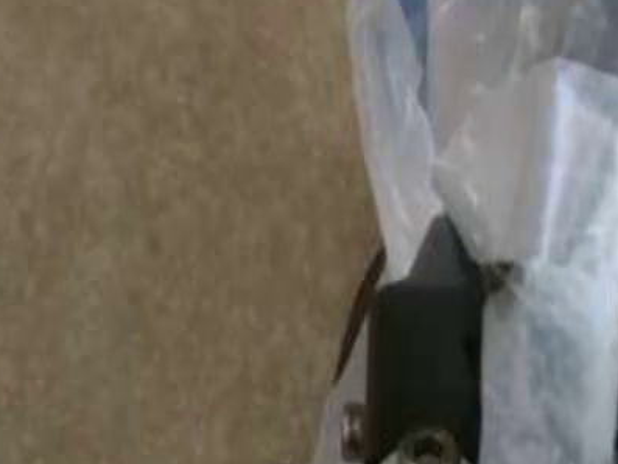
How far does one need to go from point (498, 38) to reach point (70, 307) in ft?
1.042

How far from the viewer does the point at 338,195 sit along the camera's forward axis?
0.427 metres

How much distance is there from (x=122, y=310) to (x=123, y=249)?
0.024 metres

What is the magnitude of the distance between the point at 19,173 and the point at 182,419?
126mm

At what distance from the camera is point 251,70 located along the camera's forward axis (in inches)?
17.12

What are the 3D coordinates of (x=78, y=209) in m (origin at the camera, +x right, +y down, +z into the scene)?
(-0.117, -0.008, 0.406)

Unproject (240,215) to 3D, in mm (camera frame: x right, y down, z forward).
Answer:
(-35, -6, 417)

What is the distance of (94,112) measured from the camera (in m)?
0.418

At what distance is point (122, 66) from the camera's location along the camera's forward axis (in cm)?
42.5

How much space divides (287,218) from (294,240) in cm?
1.0

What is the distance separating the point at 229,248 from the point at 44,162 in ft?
0.326

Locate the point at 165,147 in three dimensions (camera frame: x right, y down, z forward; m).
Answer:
(-0.075, -0.034, 0.419)

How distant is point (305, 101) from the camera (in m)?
0.435

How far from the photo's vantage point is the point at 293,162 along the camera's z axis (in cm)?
42.7

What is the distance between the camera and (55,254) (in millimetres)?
400

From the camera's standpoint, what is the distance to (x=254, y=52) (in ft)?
1.435

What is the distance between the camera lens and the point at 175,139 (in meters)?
0.421
